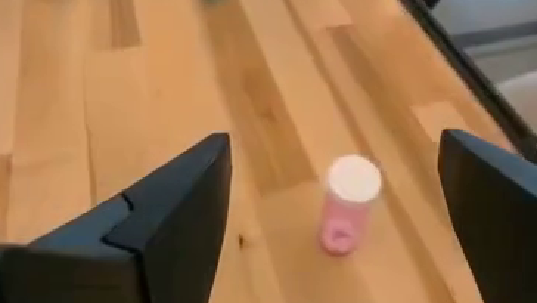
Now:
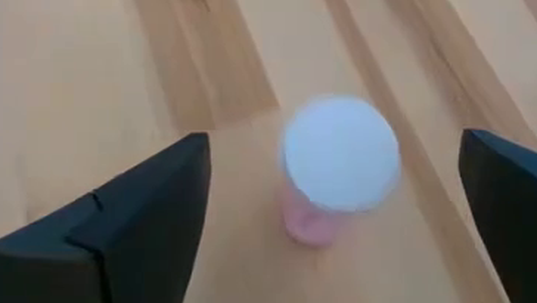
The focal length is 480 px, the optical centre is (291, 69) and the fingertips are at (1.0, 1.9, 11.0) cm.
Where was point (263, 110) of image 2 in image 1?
[308, 180]
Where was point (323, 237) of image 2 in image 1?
[346, 245]
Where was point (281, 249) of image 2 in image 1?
[320, 259]
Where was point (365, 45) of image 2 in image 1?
[367, 145]
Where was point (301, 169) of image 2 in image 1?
[329, 187]
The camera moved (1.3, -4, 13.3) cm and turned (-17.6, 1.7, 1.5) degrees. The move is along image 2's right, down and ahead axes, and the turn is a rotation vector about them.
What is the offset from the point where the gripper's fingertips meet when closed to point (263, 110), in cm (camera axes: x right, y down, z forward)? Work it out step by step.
Match in image 1: (308, 180)
Lens distortion: small
With the camera's turn undone = (308, 180) rotated by (17.6, -1.7, -1.5) degrees = (294, 30)
Disparity in y = 30 - 110 = -80 px
Pixels from centre = 30 - 69 = -39 px
Depth = (focal length × move down - pixels from centre × move ahead) / disparity = (480 × (-4) - (-39) × 13.3) / (-80) = (-1920 - (-518.7)) / (-80) = -1401.3 / (-80) = 17.5 cm
Right of the camera = (x - centre x) × depth / focal length = (263 - 291) × 17.5 / 480 = -1.0 cm
Down from the camera = (y - centre y) × depth / focal length = (110 - 69) × 17.5 / 480 = 1.5 cm
From the fingertips = (right, down, depth) - fingertips = (-1.0, 1.5, 17.5) - (1.0, 1.9, 11.0) = (-2.0, -0.4, 6.5) cm
Between the fingers? no
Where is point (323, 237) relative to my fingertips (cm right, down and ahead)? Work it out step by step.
Match in image 1: (346, 245)
Lens distortion: small
With the camera's turn undone = (346, 245) rotated by (17.6, -1.7, -1.5) degrees = (331, 89)
Disparity in y = 89 - 237 = -148 px
Pixels from centre = 89 - 69 = 20 px
Depth = (focal length × move down - pixels from centre × move ahead) / disparity = (480 × (-4) - 20 × 13.3) / (-148) = (-1920 - 266) / (-148) = -2186 / (-148) = 14.8 cm
Right of the camera = (x - centre x) × depth / focal length = (323 - 291) × 14.8 / 480 = 1.0 cm
Down from the camera = (y - centre y) × depth / focal length = (237 - 69) × 14.8 / 480 = 5.2 cm
From the fingertips = (right, down, depth) - fingertips = (1.0, 5.2, 14.8) - (1.0, 1.9, 11.0) = (0.0, 3.3, 3.8) cm
Between the fingers? no
